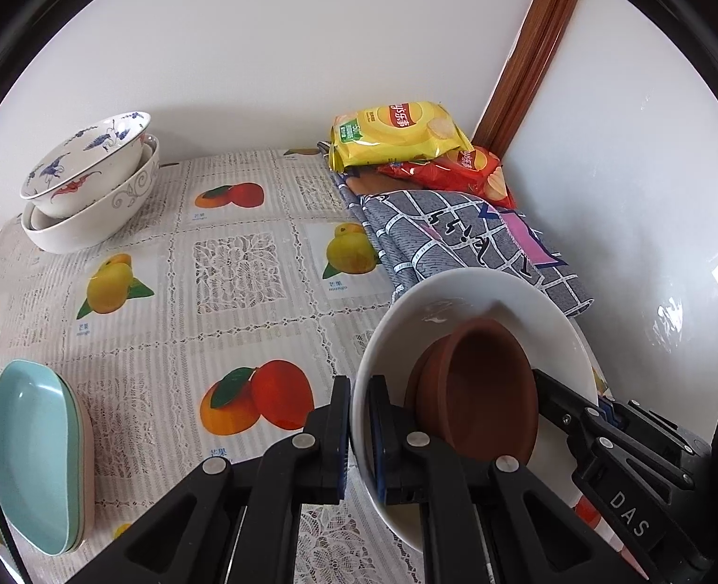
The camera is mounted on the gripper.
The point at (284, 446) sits 7 centimetres from the camera.
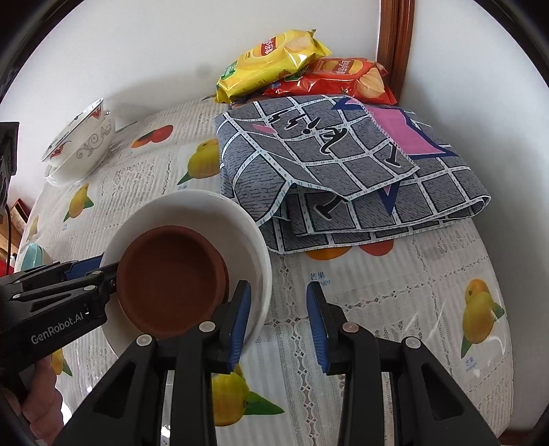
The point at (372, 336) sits 7 centimetres from the camera.
